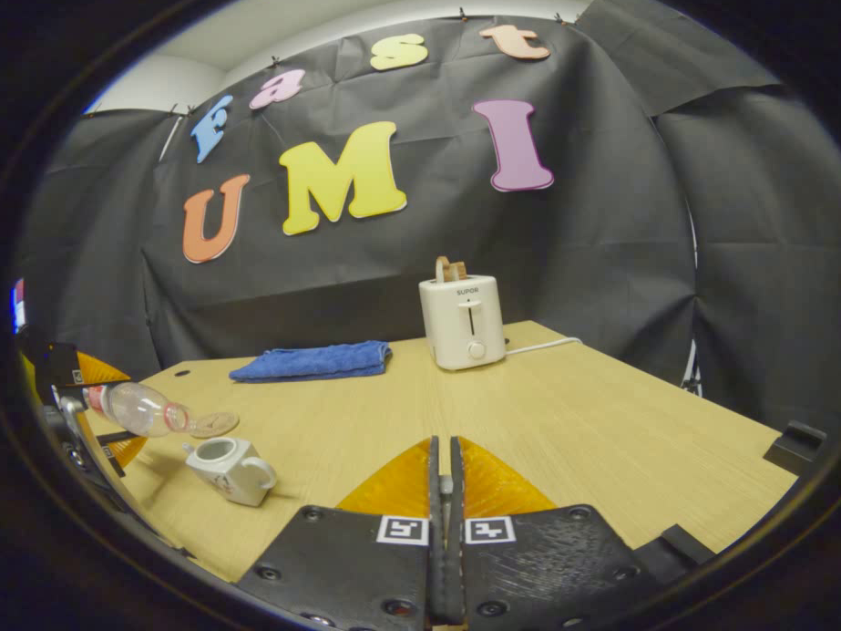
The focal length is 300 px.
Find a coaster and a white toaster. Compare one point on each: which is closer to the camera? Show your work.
Coaster: pixel (215, 424), depth ≈ 35.4 cm
White toaster: pixel (458, 304), depth ≈ 49.2 cm
Compare the depths: 35.4 < 49.2
Closer to the camera: coaster
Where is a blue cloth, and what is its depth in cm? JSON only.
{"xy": [341, 360], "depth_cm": 57.8}
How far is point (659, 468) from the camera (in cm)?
17.6
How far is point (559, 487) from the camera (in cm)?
19.4
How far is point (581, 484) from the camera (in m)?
0.190
